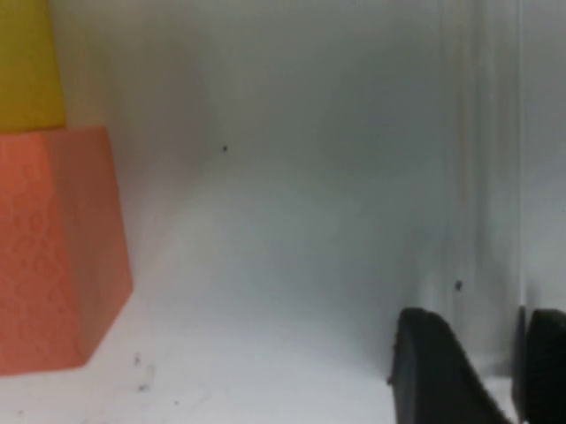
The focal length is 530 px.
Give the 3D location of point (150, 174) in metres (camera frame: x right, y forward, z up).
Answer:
(-0.026, 0.109, 0.009)

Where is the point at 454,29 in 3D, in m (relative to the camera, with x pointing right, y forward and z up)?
(0.036, 0.109, 0.038)

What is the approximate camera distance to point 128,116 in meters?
0.107

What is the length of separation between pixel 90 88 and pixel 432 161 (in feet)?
0.230

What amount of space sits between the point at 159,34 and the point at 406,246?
0.066 m

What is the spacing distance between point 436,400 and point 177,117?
0.230ft

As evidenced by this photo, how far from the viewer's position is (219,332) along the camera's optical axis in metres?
0.114

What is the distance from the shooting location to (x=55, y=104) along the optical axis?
4.02 inches

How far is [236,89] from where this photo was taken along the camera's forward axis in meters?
0.107

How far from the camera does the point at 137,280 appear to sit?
111 mm

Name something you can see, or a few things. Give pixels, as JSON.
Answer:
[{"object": "orange block", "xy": [52, 247]}, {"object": "yellow block", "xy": [27, 61]}, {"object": "clear test tube", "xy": [482, 176]}]

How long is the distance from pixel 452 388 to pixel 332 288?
0.129 feet

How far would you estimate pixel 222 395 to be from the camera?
4.54 inches

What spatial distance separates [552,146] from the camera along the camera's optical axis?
0.368ft

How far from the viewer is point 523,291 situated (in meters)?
0.116
